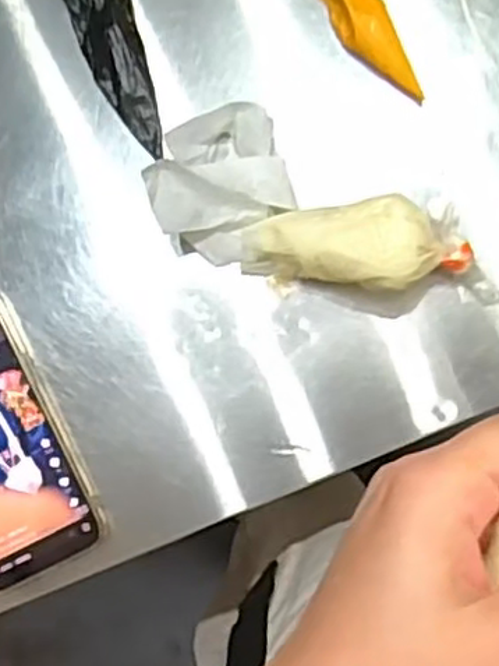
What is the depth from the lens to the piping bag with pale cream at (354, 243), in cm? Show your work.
Edge pixels: (170, 131), (417, 283)
True span across the view ≈ 15.8 cm
Span in the image = √((417 - 170)² + (283 - 131)²) = 290 px
Focal length ≈ 870 px
Depth = focal length · true span / span in the image = 870 · 15.8 / 290 = 47.4 cm
